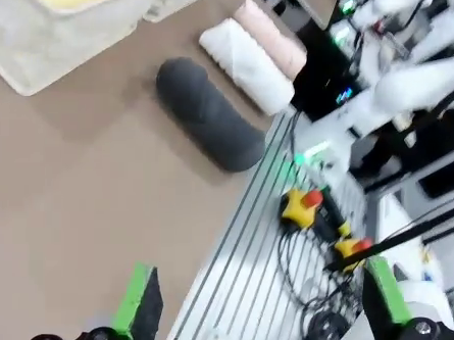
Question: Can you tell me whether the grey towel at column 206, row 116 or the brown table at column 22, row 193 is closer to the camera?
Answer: the brown table

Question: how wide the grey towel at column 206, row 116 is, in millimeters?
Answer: about 83 mm

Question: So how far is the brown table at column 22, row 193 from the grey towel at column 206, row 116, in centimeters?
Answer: about 28.8 cm

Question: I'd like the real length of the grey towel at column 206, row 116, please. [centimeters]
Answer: about 21.2 cm

